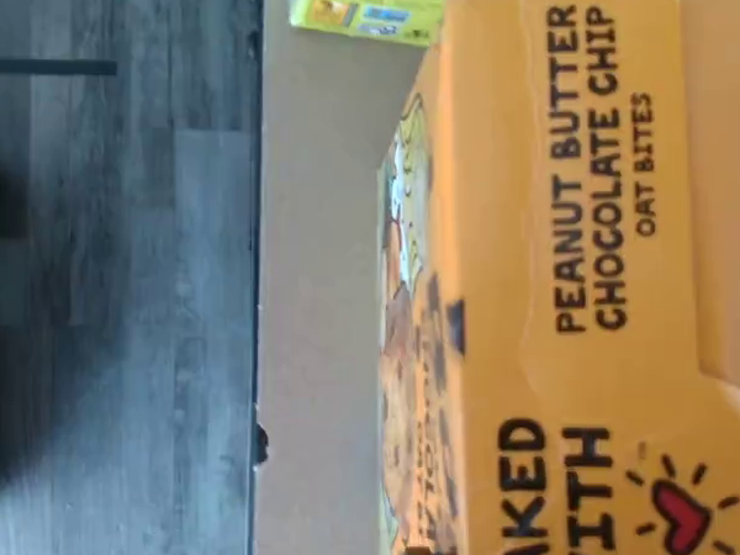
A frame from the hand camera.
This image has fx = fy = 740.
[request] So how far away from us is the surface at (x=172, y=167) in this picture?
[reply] About 96.0 centimeters
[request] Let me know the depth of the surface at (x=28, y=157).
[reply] About 93.5 centimeters
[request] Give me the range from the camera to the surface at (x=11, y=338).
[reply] About 91.5 centimeters
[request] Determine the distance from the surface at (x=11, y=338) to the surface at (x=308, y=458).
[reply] About 78.5 centimeters
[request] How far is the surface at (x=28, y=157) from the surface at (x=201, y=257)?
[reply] About 24.0 centimeters
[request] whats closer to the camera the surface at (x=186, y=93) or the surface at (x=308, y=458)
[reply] The surface at (x=308, y=458)
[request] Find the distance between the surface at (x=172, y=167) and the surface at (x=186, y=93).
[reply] About 9.8 centimeters
